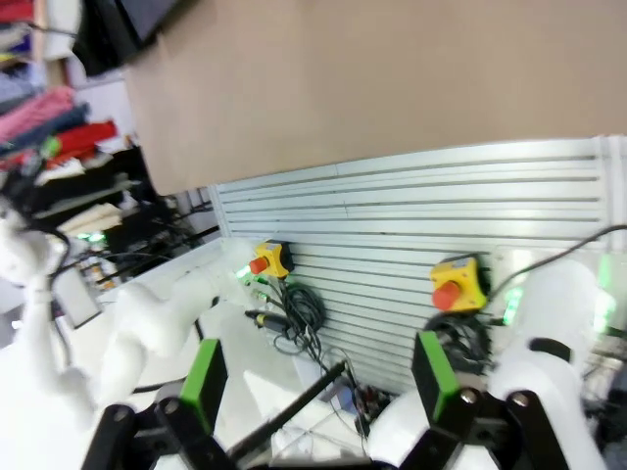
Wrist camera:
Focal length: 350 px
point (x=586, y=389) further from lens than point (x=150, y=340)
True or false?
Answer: False.
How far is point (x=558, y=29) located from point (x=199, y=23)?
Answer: 61.0 centimetres.
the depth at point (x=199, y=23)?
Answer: 57.4 centimetres.
